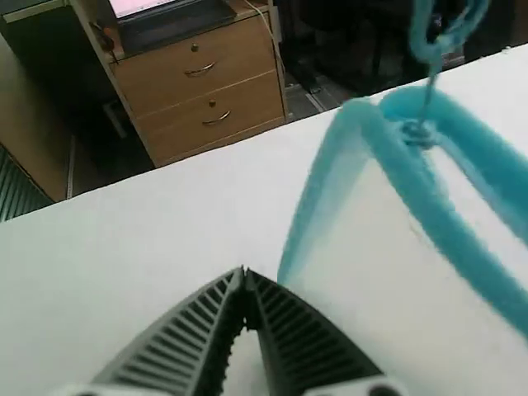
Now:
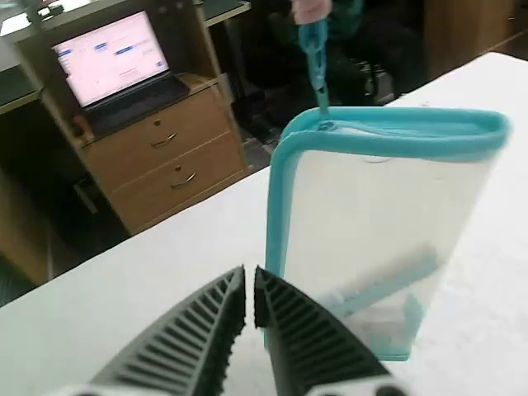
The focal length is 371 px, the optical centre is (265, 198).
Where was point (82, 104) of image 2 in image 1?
[117, 15]
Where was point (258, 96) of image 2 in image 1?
[309, 40]
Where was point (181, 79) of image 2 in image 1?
[227, 2]
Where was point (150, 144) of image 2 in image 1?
[184, 72]
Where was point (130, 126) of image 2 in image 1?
[165, 47]
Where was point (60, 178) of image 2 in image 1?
[90, 96]
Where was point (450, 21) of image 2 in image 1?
out of view
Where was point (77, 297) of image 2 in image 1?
[68, 232]
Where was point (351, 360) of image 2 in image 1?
on the gripper
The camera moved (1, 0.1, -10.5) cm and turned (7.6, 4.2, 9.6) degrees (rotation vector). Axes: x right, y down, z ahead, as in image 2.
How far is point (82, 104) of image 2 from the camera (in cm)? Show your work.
In image 1: (117, 15)
Lens distortion: small
With the camera's turn undone = (117, 15) rotated by (-7.6, -4.2, -9.6) degrees = (69, 96)
Parallax in x = 69 - 82 = -13 px
Pixels from centre = 69 - 265 = -196 px
Depth = (focal length · move right - pixels from centre · move ahead) / parallax = (371 · 1 - (-196) · (-10.5)) / (-13) = (371 - 2058) / (-13) = -1687 / (-13) = 129.8 cm
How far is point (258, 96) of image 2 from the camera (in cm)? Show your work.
In image 1: (309, 40)
Lens distortion: small
With the camera's turn undone = (309, 40) rotated by (-7.6, -4.2, -9.6) degrees = (259, 93)
Parallax in y = 93 - 96 = -3 px, too small to triangulate
Depth ≈ 232.2 cm
